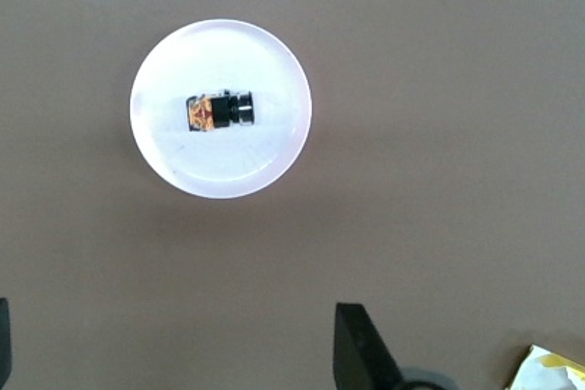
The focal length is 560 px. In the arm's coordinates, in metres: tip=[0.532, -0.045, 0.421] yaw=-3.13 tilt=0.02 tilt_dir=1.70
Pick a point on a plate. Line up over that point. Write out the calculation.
Plate: pixel (212, 56)
Going straight down, the gripper lands at: (198, 122)
Gap right in the image ≈ 0.015 m
Gap up in the image ≈ 0.066 m
Image right, in the arm's axes = (cos(yaw), sin(yaw)) = (cos(-3.13), sin(-3.13)) = (-1.000, -0.012)
Image up, in the arm's axes = (-sin(yaw), cos(yaw)) = (0.012, -1.000)
Move = gap right × image right + gap up × image up = 0.015 × (-1.000, -0.012) + 0.066 × (0.012, -1.000) = (-0.014, -0.066) m
New position = tip + move = (0.532, -0.045) + (-0.014, -0.066) = (0.518, -0.111) m
Length of the move = √((-0.014)² + (-0.066)²) = 0.067 m
Lined up before the move (within 0.02 m)? 0.067 ≥ 0.02, so no
